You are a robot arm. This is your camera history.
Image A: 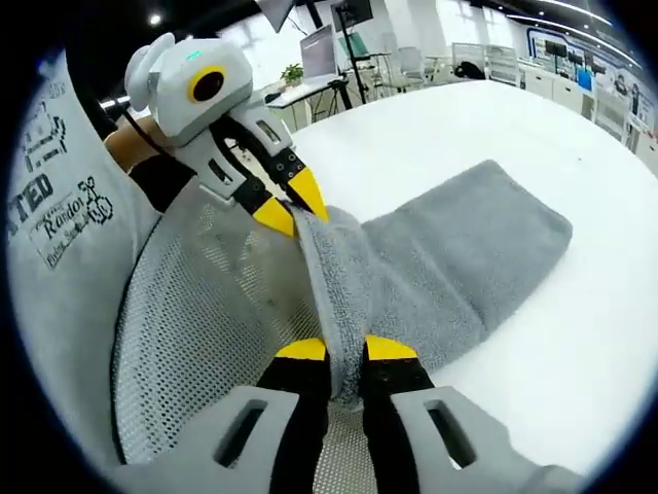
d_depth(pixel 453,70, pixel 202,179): 1697 mm
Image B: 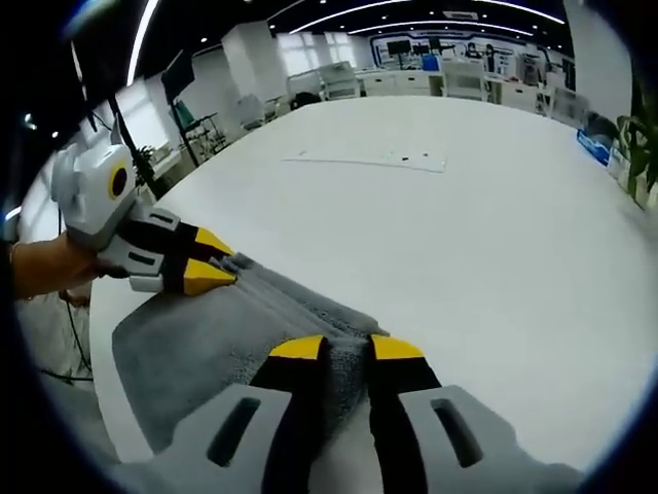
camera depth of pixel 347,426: 88 mm
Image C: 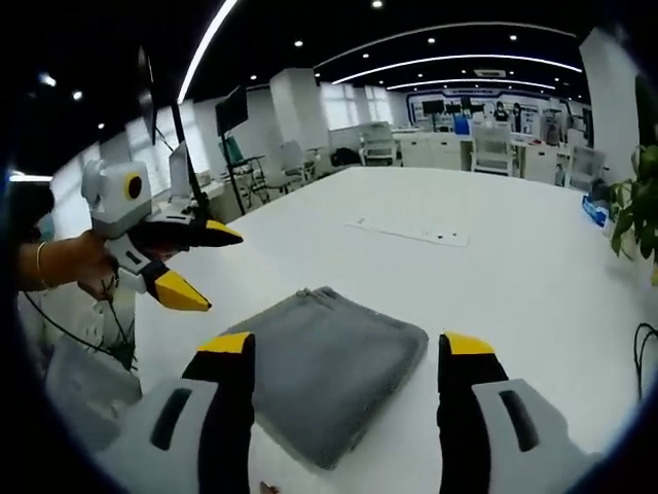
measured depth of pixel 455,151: 2143 mm
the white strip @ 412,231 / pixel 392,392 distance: 333 mm
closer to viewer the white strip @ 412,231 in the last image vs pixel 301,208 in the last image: the white strip @ 412,231 in the last image
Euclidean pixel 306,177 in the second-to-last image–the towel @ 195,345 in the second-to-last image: 263 mm
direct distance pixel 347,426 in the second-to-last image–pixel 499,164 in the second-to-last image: 350 mm
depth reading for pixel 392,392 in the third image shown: 176 mm
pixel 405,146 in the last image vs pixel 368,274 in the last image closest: pixel 368,274 in the last image
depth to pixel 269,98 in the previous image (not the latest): 3474 mm
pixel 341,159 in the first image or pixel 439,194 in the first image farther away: pixel 341,159 in the first image
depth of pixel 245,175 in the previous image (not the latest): 394 mm
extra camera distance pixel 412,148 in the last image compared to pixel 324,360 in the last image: 2313 mm
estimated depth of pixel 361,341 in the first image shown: 99 mm
